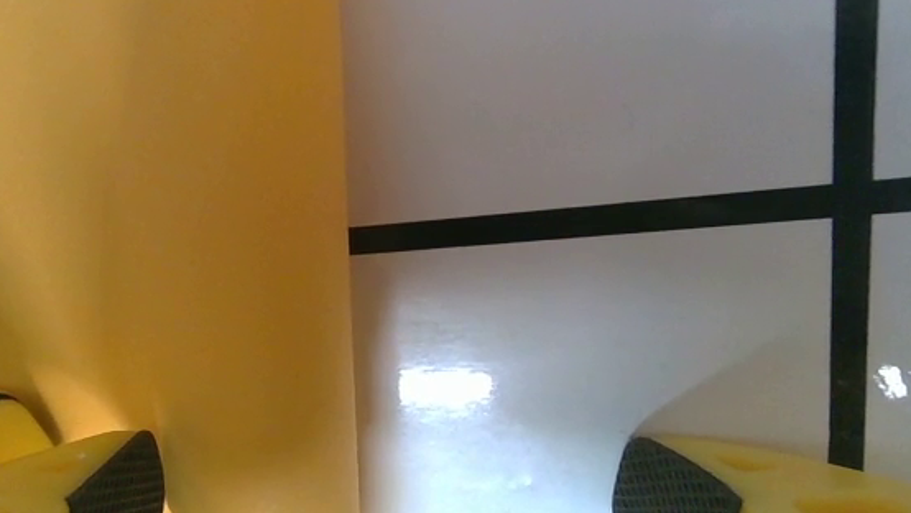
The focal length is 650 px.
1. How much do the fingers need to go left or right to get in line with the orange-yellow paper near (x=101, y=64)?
Maybe 4.1cm left.
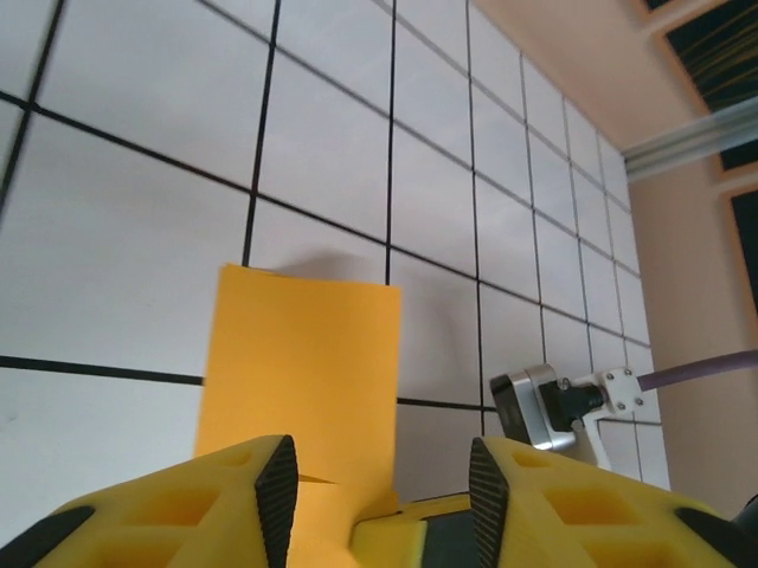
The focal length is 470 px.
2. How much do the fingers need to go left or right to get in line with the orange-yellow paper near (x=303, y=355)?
Maybe 3.8cm left.
